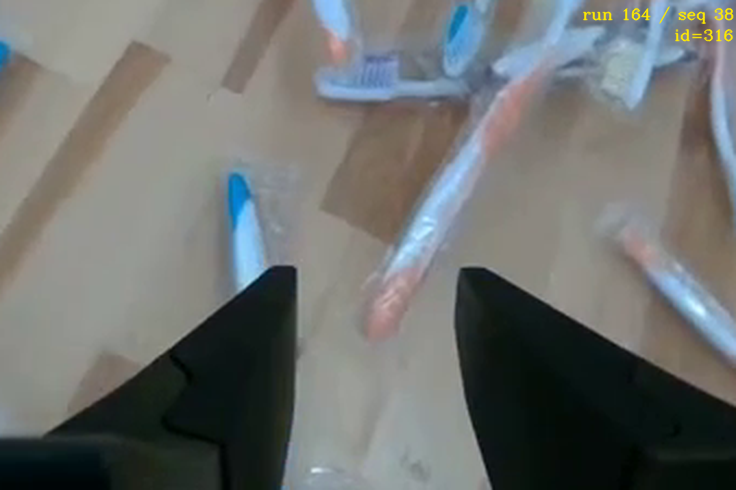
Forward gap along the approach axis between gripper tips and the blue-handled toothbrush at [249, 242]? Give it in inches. 4.4
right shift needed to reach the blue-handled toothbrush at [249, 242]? no
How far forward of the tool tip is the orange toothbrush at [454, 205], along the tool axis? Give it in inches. 5.5
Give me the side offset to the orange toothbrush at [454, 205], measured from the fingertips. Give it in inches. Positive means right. 1.6
